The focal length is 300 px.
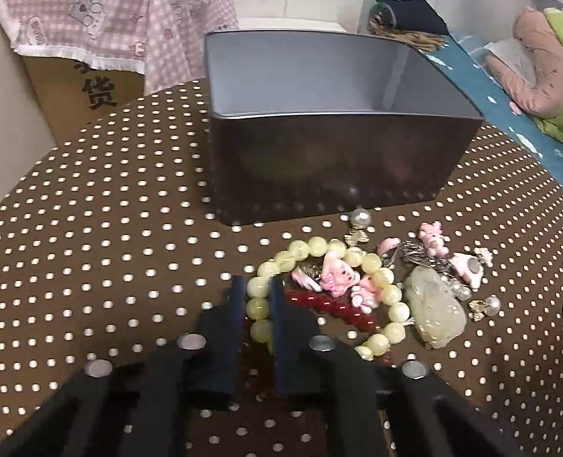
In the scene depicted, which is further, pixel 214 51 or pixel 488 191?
pixel 488 191

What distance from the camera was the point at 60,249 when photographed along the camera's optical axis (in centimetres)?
13.6

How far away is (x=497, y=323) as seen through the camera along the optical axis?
139 mm

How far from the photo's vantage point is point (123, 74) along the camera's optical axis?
2.068 feet

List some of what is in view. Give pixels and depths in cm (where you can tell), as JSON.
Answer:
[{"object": "open dark grey box", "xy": [337, 160], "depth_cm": 13.2}, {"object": "dark red bead bracelet", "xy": [327, 304]}, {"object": "pale green bead bracelet", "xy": [297, 249]}, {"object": "jade pendant", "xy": [437, 312], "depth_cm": 13.4}, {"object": "brown dotted table", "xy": [87, 248], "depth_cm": 14.1}]

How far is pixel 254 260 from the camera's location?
14.9 cm

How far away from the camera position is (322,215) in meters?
0.168

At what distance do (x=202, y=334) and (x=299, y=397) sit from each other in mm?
35

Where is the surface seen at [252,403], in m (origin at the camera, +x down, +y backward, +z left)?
(0.073, -0.112, 0.011)

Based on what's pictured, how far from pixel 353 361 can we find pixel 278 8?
1.506 m

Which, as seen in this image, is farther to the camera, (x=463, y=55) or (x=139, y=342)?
(x=463, y=55)

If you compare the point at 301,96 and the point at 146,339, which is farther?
the point at 301,96

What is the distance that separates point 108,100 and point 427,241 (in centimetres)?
84.6

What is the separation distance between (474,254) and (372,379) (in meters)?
0.137

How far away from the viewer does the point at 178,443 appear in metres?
0.047

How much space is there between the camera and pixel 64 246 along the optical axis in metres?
0.137

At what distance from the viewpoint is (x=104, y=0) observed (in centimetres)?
41.8

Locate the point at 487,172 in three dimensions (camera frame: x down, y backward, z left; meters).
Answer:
(-0.043, -0.211, -0.176)
